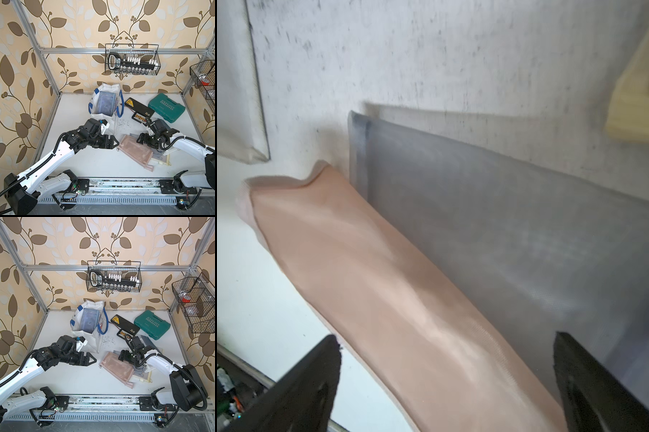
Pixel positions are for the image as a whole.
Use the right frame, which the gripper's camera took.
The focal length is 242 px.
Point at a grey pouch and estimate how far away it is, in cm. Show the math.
Pixel: (521, 231)
Edge pixels: (537, 376), (591, 183)
Span in pixels = √((591 - 537)² + (376 - 183)²) = 200 px
Real span ≈ 10.0 cm
Distance from the camera = focal length · real span / span in pixels = 242 · 10.0 / 200 = 12.1 cm
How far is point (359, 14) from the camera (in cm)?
13.1
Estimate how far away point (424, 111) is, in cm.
12.6
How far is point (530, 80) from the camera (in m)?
0.102
